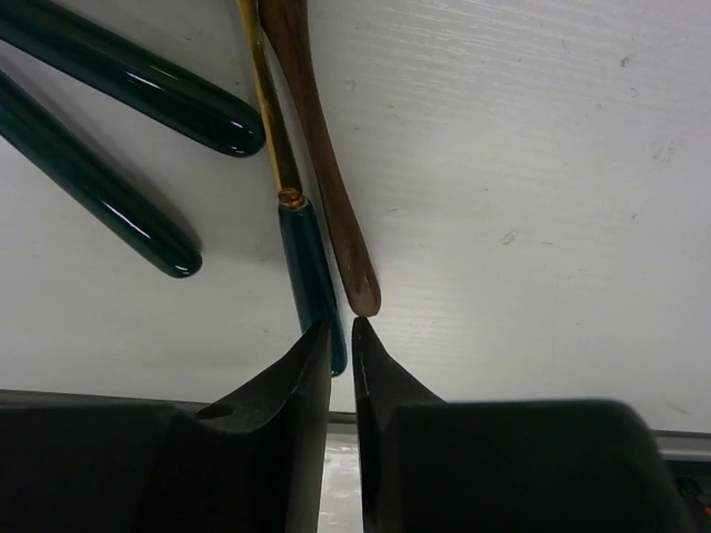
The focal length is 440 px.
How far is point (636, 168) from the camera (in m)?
0.14
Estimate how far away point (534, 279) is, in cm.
16.6
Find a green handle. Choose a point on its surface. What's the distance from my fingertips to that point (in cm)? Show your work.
Where the fingertips would meet: at (342, 326), depth ~ 14.9 cm
Green handle: at (52, 33), depth ~ 9.9 cm
Ahead = object depth - fingertip depth = 9.9 - 14.9 = -5.0 cm
Right of the fingertips ~ -6.4 cm
Down from the fingertips ~ -7.3 cm
Total distance = sqrt(ahead**2 + right**2 + down**2) = sqrt((-5.0)**2 + (-6.4)**2 + (-7.3)**2) = 10.9 cm
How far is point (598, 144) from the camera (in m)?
0.13
